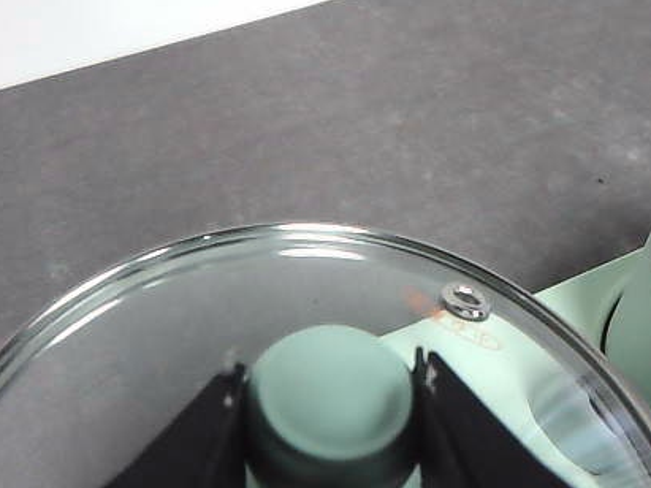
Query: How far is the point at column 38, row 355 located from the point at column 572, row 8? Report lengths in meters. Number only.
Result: 0.603
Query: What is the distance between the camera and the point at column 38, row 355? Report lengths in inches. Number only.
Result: 6.5
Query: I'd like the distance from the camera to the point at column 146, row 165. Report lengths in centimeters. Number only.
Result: 52.4
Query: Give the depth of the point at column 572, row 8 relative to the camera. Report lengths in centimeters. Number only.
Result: 64.0
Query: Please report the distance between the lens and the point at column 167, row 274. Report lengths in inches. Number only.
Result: 7.2
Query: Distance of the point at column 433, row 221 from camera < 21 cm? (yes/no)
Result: No.
